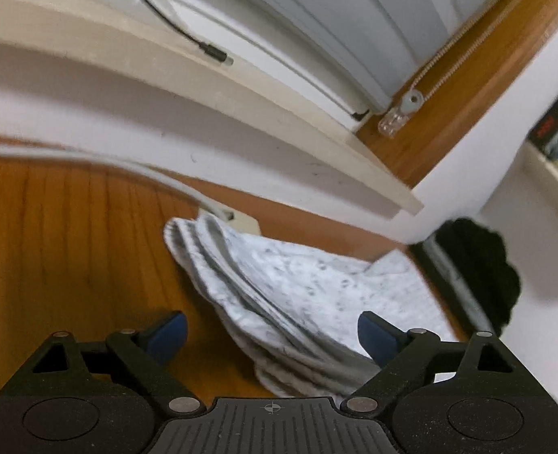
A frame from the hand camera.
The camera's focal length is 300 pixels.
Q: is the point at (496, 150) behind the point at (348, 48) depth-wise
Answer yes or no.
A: yes
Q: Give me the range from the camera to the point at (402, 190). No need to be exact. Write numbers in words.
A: forty-two centimetres
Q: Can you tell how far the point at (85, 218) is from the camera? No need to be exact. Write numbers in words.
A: eighteen centimetres
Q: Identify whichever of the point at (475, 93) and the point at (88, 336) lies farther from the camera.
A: the point at (475, 93)
